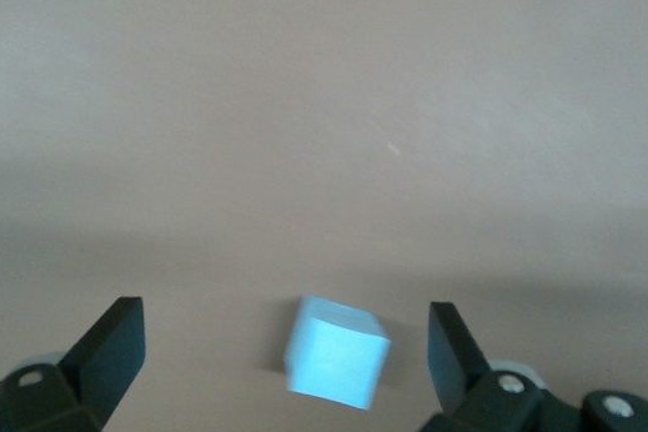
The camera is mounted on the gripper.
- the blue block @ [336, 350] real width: 7.8 cm
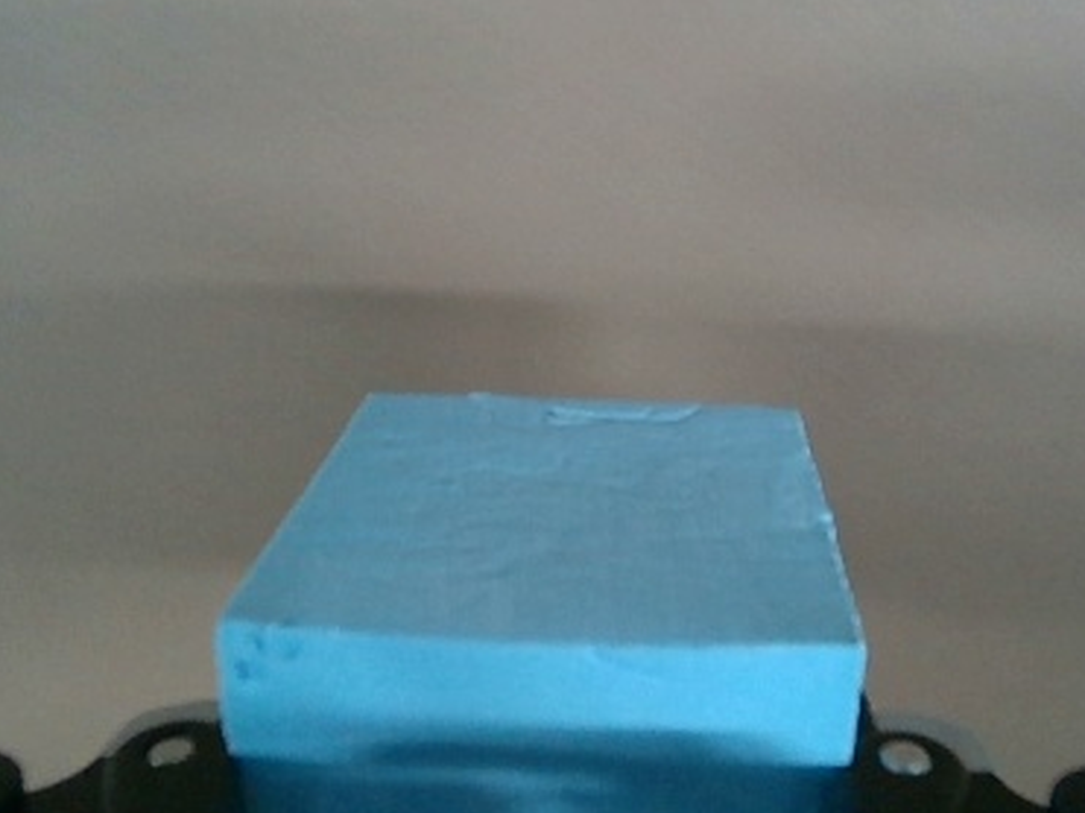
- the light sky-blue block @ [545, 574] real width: 6.2 cm
